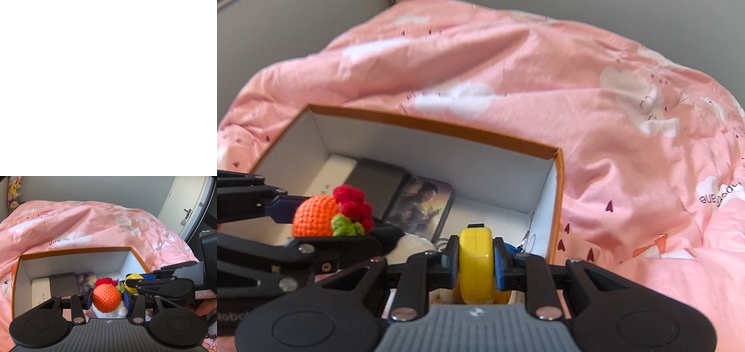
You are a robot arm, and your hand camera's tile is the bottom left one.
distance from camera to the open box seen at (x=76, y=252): 22.3 cm
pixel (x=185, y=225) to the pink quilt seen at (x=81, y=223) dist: 215.7 cm
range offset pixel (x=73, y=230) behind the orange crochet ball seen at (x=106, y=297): 25.3 cm
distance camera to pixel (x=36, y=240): 28.8 cm
